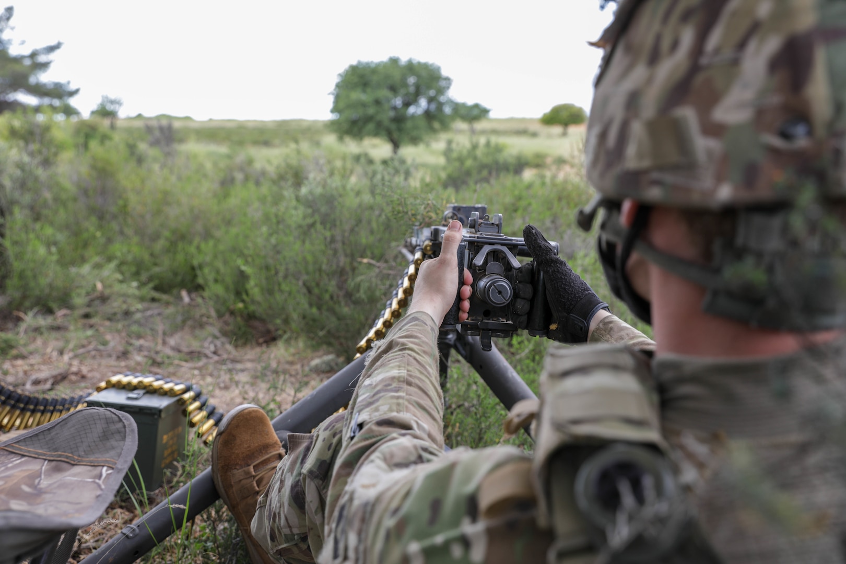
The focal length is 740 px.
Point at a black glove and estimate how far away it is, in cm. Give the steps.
Pixel: (563, 290)
Opposite edges: (531, 225), (586, 340)
Apparent size = √((586 - 531)² + (340 - 225)²) = 127 px
Physical size ≈ 18.4 cm
Depth = focal length · physical size / apparent size = 740 · 18.4 / 127 = 107.2 cm
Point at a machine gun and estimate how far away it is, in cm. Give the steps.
Pixel: (491, 275)
Opposite edges: (443, 214), (535, 336)
Apparent size = √((535 - 443)² + (336 - 214)²) = 153 px
Physical size ≈ 22.0 cm
Depth = focal length · physical size / apparent size = 740 · 22.0 / 153 = 106.4 cm
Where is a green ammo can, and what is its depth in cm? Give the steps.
Pixel: (150, 432)
Opposite edges: (133, 390), (163, 480)
Apparent size = √((163 - 133)² + (480 - 390)²) = 95 px
Physical size ≈ 17.2 cm
Depth = focal length · physical size / apparent size = 740 · 17.2 / 95 = 134.0 cm
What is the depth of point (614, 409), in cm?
59.8
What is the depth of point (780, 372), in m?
0.583
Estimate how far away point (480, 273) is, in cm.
104.9
